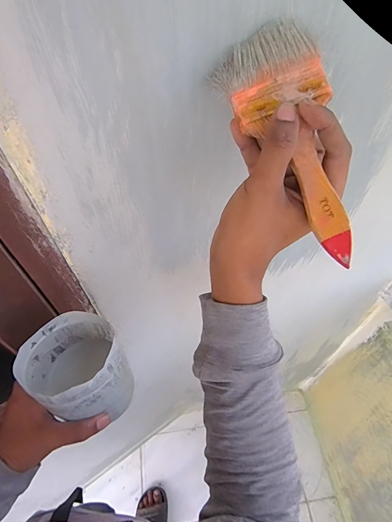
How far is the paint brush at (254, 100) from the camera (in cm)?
22.8
